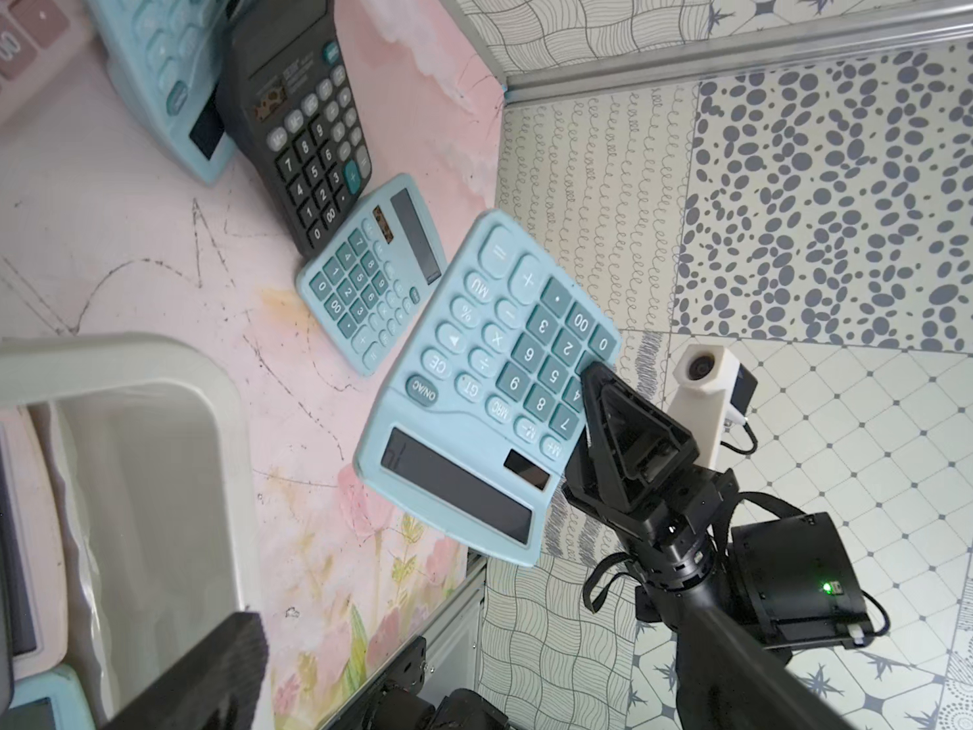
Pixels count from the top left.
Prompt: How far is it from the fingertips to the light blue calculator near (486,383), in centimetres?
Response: roughly 14.6cm

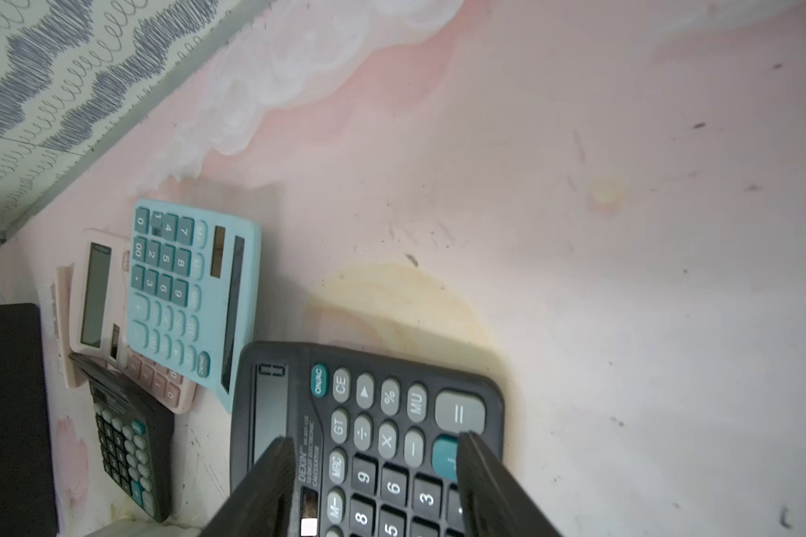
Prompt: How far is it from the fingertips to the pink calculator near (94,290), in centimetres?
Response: roughly 32.9cm

